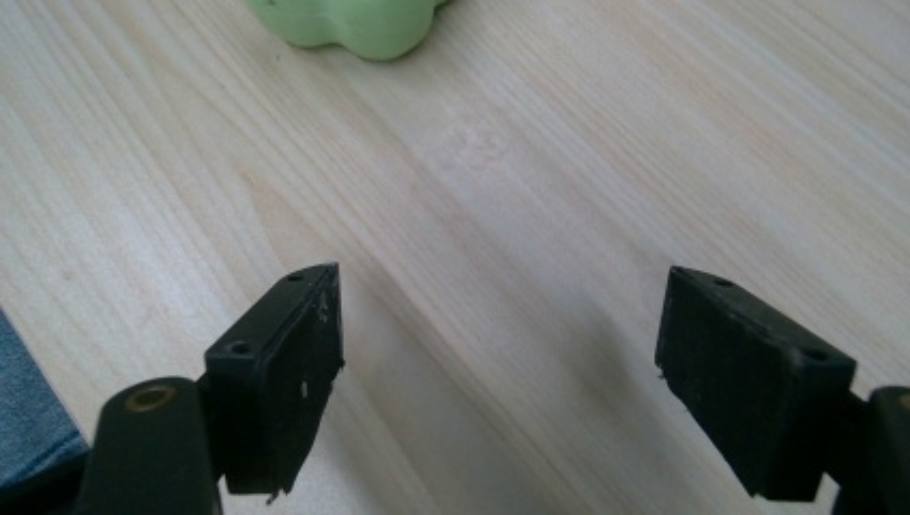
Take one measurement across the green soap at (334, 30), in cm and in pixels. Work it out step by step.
Physical size: about 4.2 cm
Edges: (271, 30), (428, 30)
Apparent size = 428 - 271 = 157 px
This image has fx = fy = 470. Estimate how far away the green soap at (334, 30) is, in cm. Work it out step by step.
Depth = focal length * physical size / apparent size = 470 * 4.2 / 157 = 12.6 cm
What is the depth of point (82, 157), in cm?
12.9
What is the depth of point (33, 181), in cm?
12.7
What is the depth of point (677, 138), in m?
0.132
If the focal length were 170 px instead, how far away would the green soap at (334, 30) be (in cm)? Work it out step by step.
Depth = focal length * physical size / apparent size = 170 * 4.2 / 157 = 4.5 cm
